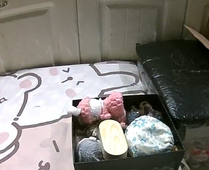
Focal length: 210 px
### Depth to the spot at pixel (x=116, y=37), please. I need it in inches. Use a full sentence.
The camera is separated from the spot at pixel (x=116, y=37) by 27.5 in.

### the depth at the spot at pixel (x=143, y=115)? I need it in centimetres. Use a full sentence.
The camera sees the spot at pixel (x=143, y=115) at a depth of 42.3 cm.

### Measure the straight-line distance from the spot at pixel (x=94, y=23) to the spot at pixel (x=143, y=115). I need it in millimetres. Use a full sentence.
The direct distance between the spot at pixel (x=94, y=23) and the spot at pixel (x=143, y=115) works out to 373 mm.

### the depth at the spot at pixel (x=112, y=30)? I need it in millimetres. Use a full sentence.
The depth of the spot at pixel (x=112, y=30) is 682 mm.

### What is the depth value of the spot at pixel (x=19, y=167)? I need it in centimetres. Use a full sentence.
The spot at pixel (x=19, y=167) is at a depth of 40.0 cm.

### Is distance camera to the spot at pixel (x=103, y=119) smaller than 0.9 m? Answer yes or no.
Yes.

